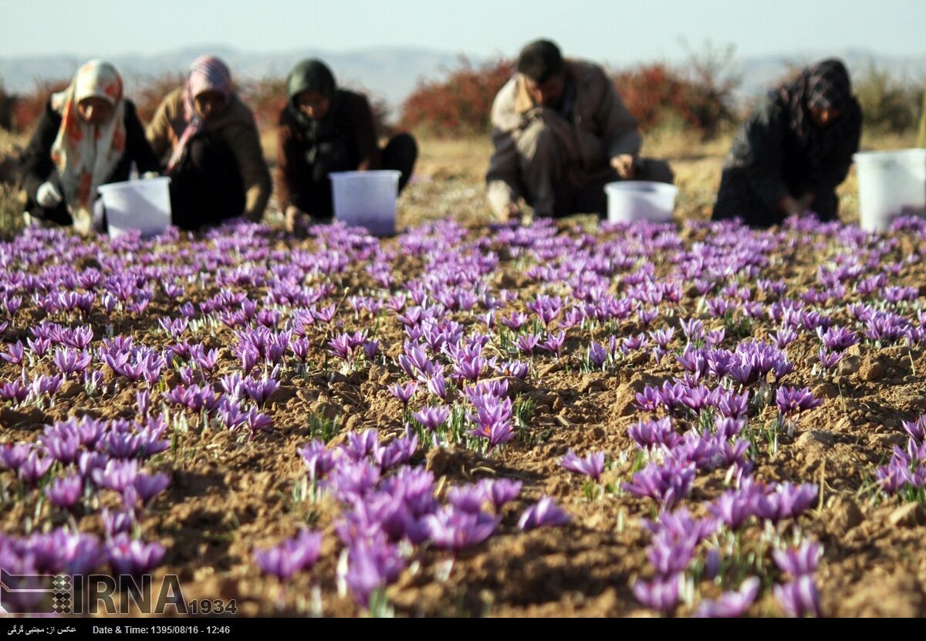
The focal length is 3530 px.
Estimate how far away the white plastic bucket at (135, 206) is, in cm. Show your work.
Edges: (101, 203), (170, 203)
Physical size ~ 28.4 cm
Size in the image = 170 - 101 = 69 px
Depth = focal length * physical size / size in the image = 3530 * 28.4 / 69 = 1452.9 cm
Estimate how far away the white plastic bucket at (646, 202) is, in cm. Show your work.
Edges: (605, 193), (678, 191)
Physical size ~ 30.5 cm
Size in the image = sqrt((678 - 605)**2 + (193 - 191)**2) = 73 px
Depth = focal length * physical size / size in the image = 3530 * 30.5 / 73 = 1474.9 cm
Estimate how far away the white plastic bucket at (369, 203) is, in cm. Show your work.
Edges: (332, 203), (397, 203)
Physical size ~ 27.0 cm
Size in the image = 397 - 332 = 65 px
Depth = focal length * physical size / size in the image = 3530 * 27.0 / 65 = 1466.3 cm
